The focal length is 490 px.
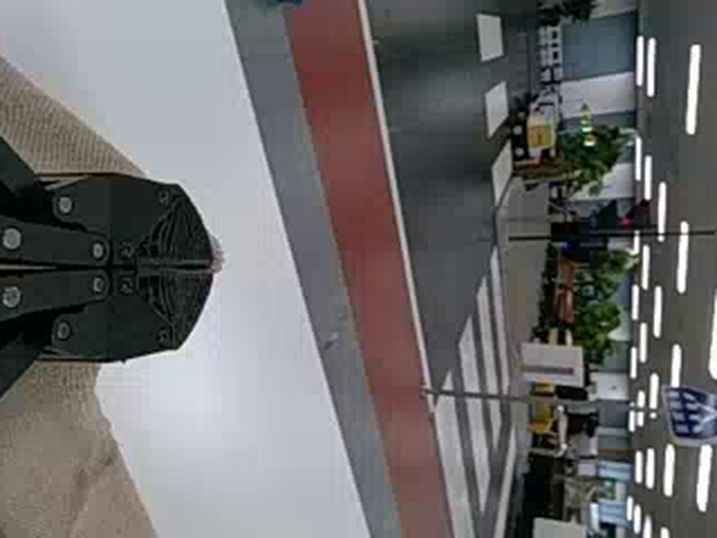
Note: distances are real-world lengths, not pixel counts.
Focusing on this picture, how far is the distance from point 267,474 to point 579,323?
424.42 inches

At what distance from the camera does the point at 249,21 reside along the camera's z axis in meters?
1.779

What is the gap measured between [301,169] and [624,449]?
11.290 m

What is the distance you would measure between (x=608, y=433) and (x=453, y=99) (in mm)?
9282

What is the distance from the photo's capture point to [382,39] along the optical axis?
9.857 feet

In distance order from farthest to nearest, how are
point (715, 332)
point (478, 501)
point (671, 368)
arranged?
point (671, 368) → point (715, 332) → point (478, 501)

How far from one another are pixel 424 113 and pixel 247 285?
3.579 m

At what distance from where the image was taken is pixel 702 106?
256.54 inches

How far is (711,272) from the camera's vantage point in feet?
20.539

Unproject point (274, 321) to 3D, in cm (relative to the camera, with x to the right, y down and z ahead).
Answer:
(-8.5, 5.3, 49.7)

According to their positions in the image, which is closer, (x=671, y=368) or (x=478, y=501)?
(x=478, y=501)

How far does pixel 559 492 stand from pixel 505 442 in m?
2.628

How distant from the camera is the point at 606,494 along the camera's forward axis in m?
10.263

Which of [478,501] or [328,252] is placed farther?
[478,501]

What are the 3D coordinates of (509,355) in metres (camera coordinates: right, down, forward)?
(2.245, 1.279, 7.125)

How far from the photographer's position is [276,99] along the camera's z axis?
1929 millimetres

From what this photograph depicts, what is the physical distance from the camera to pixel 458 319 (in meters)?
4.503

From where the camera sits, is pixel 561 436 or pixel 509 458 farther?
pixel 561 436

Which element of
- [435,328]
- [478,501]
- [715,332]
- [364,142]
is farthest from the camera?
[715,332]

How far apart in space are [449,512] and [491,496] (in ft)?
5.860

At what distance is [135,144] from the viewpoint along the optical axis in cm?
35.4

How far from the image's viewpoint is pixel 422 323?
11.693 ft

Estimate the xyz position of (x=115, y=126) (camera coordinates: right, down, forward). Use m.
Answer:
(-0.169, -0.099, 0.340)
